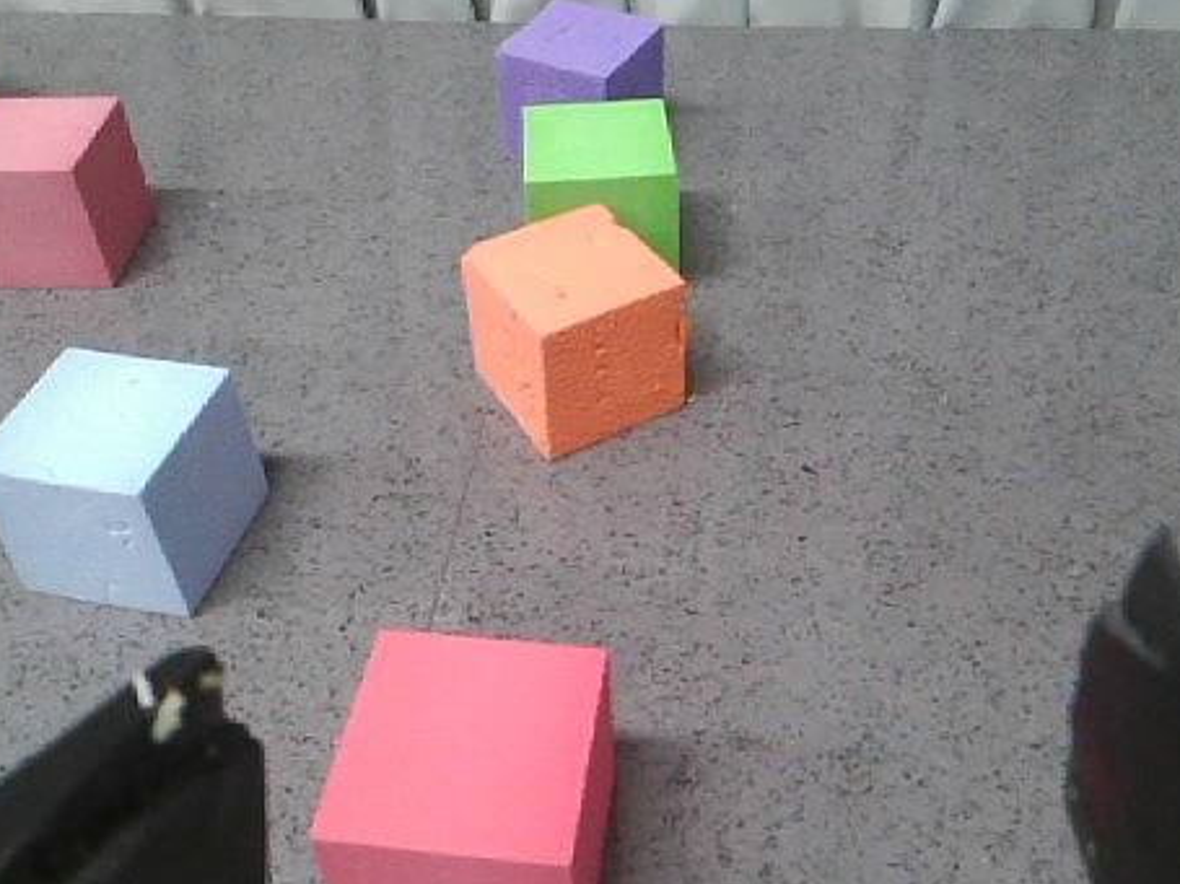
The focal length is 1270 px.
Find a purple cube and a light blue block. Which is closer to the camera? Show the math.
Purple cube: pixel (582, 50), depth ≈ 58.8 cm
Light blue block: pixel (123, 483), depth ≈ 38.7 cm
Depths: 38.7 < 58.8
Answer: light blue block
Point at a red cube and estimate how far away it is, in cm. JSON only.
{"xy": [462, 820], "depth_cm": 29.8}
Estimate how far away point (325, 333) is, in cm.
53.2
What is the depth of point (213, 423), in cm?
42.2
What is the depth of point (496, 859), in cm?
29.2
